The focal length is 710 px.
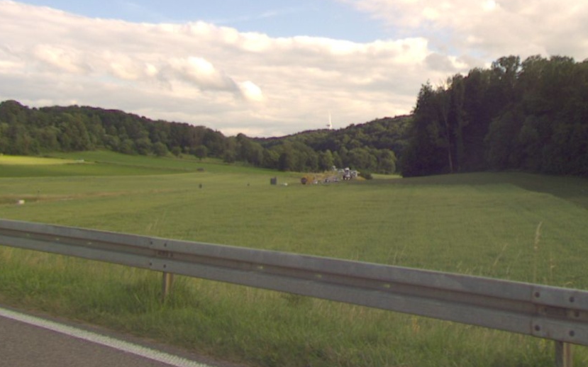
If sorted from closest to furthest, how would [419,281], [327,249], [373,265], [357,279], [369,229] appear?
[419,281]
[357,279]
[373,265]
[327,249]
[369,229]

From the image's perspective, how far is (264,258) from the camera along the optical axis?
48639 millimetres

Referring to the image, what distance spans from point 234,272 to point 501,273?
1606 centimetres

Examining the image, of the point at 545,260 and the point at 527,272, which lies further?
the point at 545,260

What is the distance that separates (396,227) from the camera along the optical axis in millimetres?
71175

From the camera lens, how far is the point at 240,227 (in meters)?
72.8

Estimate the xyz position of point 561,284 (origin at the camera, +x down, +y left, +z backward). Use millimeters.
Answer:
(5443, -14716, -37619)

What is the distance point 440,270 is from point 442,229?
80.4 ft

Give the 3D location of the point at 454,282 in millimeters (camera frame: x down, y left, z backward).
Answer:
(5256, -8779, -37978)

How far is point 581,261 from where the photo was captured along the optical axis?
4421 cm

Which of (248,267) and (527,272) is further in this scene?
(248,267)

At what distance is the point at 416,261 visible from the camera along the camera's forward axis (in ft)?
150

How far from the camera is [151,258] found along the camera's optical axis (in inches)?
1946

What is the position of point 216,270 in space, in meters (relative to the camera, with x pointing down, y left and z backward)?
(5.11, 4.50, -44.38)

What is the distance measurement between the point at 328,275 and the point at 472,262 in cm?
1042

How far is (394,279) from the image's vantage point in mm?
39169

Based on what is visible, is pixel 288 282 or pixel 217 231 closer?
pixel 288 282

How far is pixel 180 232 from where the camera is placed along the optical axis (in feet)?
227

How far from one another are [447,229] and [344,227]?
10.5 meters

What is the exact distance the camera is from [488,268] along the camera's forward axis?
141ft

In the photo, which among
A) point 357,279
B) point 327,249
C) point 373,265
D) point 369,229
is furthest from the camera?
point 369,229

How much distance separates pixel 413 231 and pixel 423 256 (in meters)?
18.7

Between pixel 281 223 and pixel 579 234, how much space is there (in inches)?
1226
